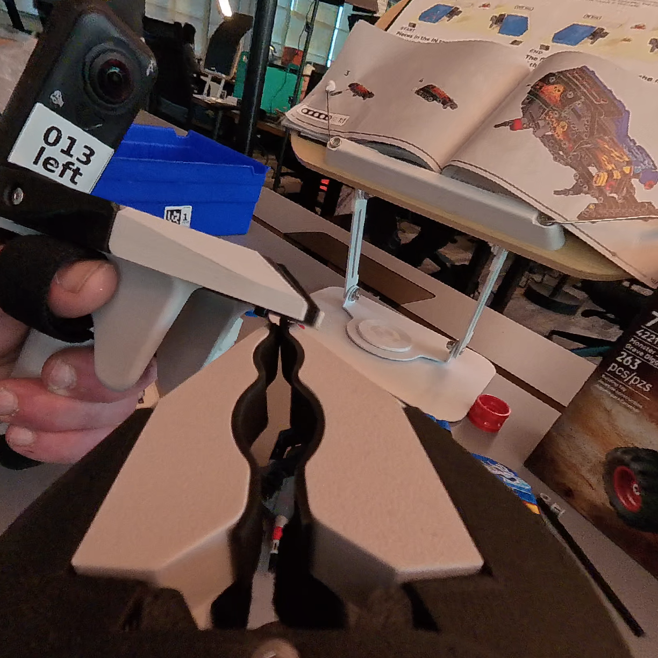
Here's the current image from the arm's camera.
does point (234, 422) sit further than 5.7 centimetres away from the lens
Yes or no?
yes

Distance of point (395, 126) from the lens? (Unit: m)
0.391 metres from the camera.

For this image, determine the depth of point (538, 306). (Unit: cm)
Roughly 323.1 centimetres.

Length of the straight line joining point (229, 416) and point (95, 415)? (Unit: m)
I'd say 0.116 metres.

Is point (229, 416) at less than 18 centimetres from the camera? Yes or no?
yes

